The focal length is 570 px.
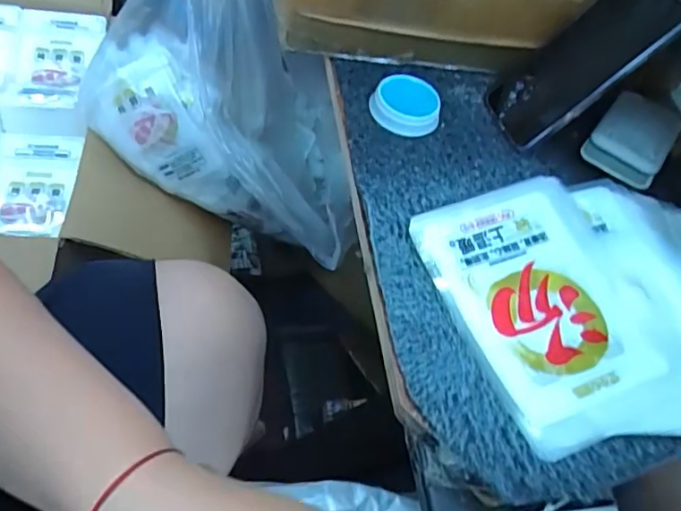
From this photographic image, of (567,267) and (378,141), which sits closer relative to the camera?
(567,267)

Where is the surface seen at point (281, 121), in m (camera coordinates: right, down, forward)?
(-0.082, -0.185, 0.789)

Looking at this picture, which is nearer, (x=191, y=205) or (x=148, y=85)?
(x=148, y=85)

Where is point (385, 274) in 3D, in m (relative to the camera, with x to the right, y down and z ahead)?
(0.032, 0.013, 0.408)

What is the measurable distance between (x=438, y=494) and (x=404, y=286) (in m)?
0.137

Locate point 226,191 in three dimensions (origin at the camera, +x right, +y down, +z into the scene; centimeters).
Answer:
(-15.0, -8.5, 75.6)

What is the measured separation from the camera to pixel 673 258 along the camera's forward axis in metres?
0.442

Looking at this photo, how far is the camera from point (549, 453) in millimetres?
350

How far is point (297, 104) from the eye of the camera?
0.769 meters

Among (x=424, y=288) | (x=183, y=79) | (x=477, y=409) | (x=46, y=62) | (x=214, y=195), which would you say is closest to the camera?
(x=477, y=409)

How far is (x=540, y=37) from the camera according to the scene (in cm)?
52.4

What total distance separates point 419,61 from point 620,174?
0.674 feet

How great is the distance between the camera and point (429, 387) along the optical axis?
1.203 ft

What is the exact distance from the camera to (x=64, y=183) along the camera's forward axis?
2.636ft

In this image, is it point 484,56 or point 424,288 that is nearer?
point 424,288

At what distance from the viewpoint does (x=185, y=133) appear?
69.3 cm

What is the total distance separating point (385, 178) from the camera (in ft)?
1.512

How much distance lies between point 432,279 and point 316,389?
57.6cm

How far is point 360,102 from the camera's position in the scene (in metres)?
0.503

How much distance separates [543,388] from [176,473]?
0.798 feet

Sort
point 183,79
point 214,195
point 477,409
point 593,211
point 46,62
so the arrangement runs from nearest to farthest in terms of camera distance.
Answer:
point 477,409 < point 593,211 < point 183,79 < point 214,195 < point 46,62

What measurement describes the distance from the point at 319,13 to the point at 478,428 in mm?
366

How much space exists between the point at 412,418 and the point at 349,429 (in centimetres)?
23.6
